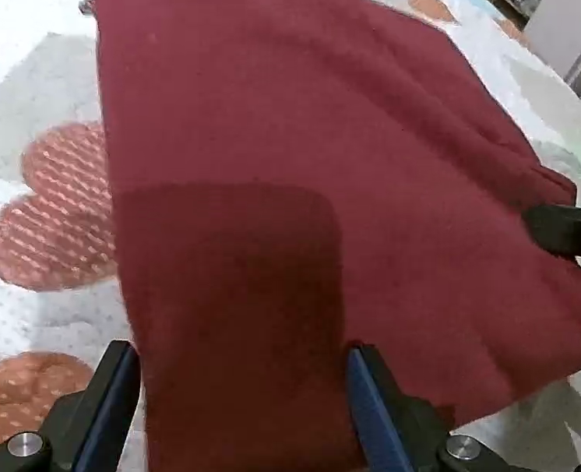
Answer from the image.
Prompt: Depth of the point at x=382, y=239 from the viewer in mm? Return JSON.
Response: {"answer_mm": 151}

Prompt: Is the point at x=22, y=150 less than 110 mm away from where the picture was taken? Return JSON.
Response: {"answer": false}

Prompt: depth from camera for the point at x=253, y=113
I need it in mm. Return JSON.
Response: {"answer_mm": 155}

